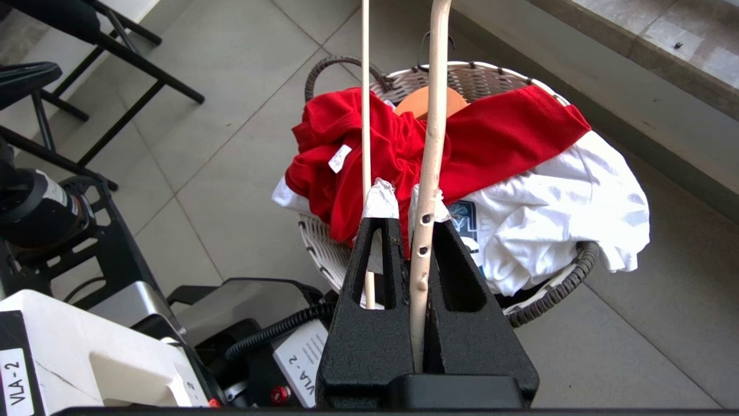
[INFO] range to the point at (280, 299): 23.5 in
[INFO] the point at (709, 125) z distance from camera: 19.2 in
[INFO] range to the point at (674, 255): 24.8 in
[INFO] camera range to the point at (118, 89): 53.0 in
